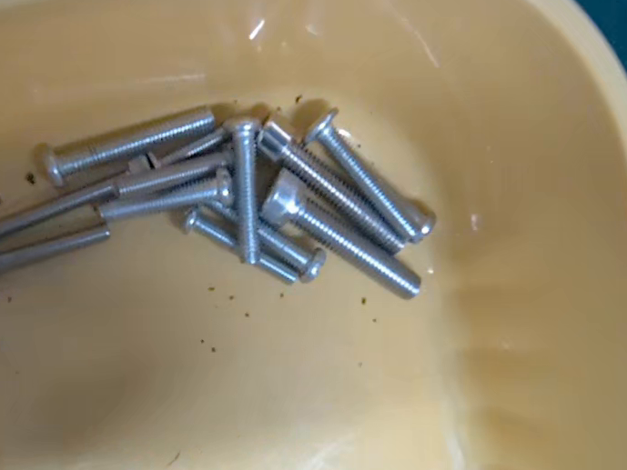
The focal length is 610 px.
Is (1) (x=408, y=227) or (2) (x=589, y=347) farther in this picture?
(1) (x=408, y=227)

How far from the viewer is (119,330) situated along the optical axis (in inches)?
5.77

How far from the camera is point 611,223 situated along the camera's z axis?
0.119 metres

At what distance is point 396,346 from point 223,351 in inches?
1.83

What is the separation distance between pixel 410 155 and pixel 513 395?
61 mm

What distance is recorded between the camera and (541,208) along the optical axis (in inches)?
5.27

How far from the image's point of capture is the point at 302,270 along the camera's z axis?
6.14 inches

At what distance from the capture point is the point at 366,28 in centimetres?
12.7

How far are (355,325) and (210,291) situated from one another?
39mm

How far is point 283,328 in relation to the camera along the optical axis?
158 mm

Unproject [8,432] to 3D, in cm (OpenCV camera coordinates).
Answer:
(-7.5, 4.5, 13.7)

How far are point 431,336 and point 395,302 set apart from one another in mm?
13

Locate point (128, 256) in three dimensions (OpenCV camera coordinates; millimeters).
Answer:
(-47, 5, 148)

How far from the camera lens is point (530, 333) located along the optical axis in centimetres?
14.7

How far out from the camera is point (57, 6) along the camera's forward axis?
9.5cm

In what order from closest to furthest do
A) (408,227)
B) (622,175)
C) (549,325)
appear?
(622,175) → (549,325) → (408,227)

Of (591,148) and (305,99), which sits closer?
(591,148)
